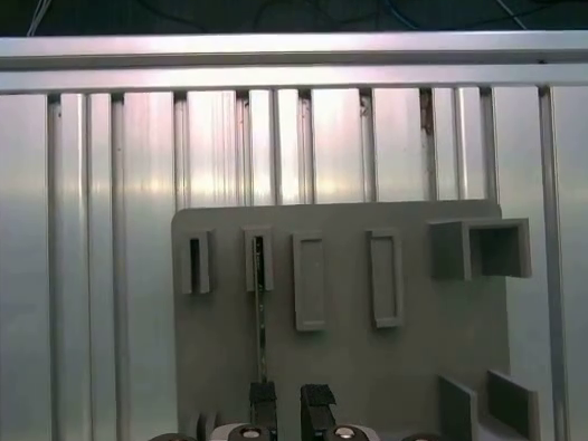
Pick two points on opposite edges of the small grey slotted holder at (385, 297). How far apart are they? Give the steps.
Actual span ~ 20.5 cm
Opposite edges: (176, 351), (507, 338)
Apparent span = sqrt((507 - 176)**2 + (351 - 338)**2) = 331 px
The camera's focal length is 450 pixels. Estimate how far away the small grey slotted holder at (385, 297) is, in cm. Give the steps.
Depth = focal length * actual span / apparent span = 450 * 20.5 / 331 = 27.9 cm
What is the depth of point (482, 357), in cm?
27.3
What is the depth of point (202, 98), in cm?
28.3
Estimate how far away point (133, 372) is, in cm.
27.3
